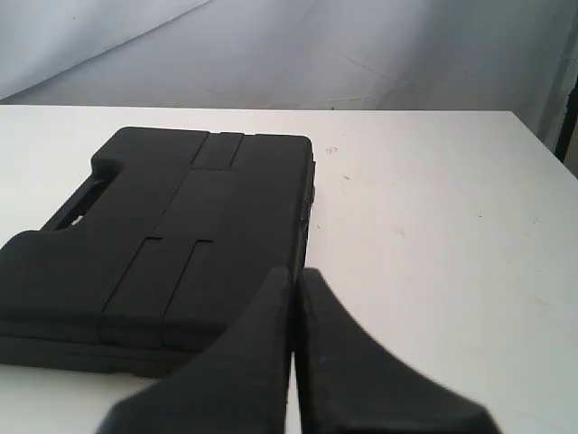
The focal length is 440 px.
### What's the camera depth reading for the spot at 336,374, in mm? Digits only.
67

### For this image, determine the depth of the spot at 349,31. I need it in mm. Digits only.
943

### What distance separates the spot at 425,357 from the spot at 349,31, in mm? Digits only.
776

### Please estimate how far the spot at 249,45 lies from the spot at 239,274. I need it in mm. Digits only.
757

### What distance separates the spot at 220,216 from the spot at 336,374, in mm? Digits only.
299

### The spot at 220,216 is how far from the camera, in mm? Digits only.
359

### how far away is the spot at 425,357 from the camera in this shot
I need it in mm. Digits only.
325

